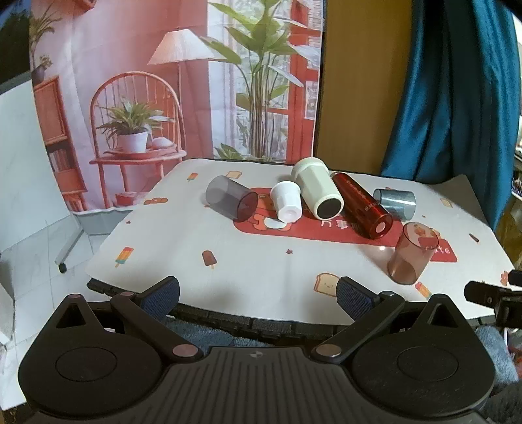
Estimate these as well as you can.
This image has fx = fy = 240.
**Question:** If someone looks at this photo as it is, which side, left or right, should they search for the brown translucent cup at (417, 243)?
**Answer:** right

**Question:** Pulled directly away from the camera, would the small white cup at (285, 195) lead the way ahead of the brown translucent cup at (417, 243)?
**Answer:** yes

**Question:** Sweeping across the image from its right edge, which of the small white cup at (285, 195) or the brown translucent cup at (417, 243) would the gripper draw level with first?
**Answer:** the brown translucent cup

